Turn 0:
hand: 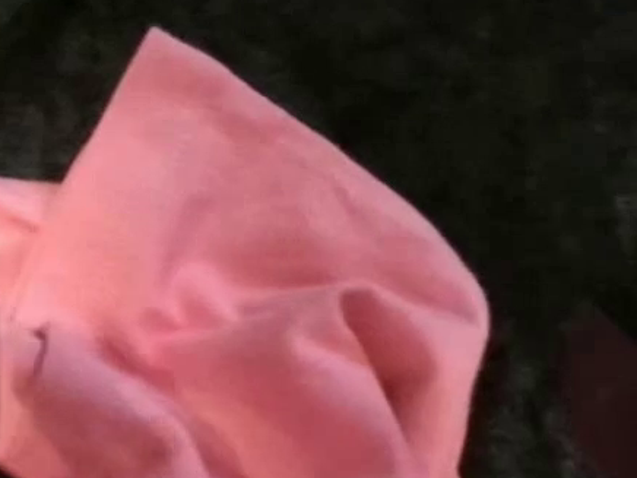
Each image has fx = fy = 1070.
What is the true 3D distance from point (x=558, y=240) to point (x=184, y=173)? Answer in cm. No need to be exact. 8
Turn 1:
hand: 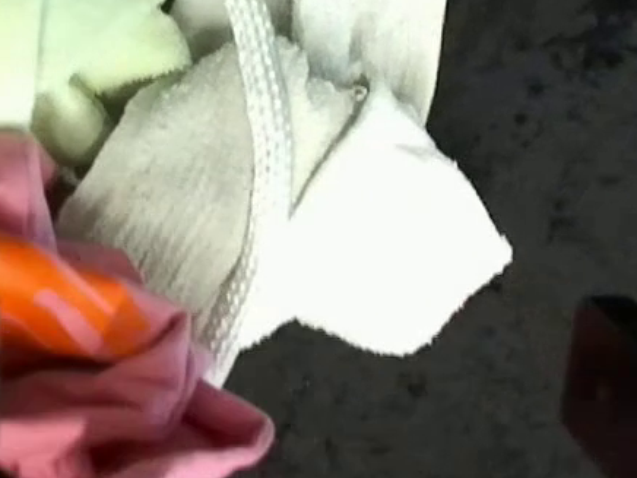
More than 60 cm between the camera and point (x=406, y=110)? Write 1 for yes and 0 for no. 0
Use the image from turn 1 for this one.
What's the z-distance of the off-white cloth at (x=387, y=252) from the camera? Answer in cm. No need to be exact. 44
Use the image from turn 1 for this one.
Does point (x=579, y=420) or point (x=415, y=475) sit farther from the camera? point (x=415, y=475)
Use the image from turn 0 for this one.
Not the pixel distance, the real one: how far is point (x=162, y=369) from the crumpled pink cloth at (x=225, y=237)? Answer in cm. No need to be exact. 3
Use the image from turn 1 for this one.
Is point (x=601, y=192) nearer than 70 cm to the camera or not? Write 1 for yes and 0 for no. 1
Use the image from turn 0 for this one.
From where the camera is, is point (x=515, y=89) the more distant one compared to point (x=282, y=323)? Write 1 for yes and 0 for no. 1
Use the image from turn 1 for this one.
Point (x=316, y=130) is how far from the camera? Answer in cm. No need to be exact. 39
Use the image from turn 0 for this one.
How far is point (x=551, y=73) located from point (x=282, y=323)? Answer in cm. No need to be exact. 8
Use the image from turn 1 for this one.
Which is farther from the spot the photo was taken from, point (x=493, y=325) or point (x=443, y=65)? point (x=493, y=325)
